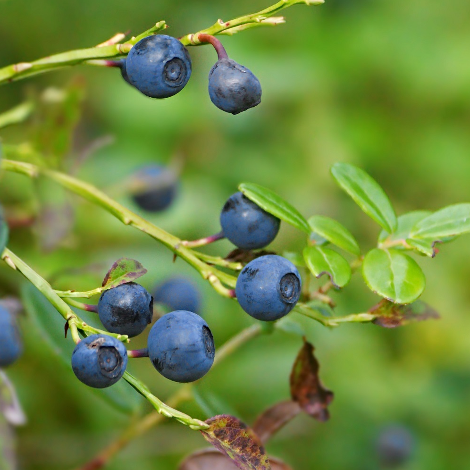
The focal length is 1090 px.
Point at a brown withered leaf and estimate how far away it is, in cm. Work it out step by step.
Pixel: (310, 384)
Edge pixels: (304, 339), (319, 421)
Apparent span = √((319 − 304)² + (421 − 339)²) = 83 px
Actual span ≈ 1.1 cm
Depth = focal length × actual span ÷ apparent span = 1090 × 1.1 ÷ 83 = 14.4 cm
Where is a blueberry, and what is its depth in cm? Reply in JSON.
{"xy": [181, 346], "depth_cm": 11.7}
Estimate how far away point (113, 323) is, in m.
0.118
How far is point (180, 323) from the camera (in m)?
0.118
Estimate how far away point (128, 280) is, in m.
0.115
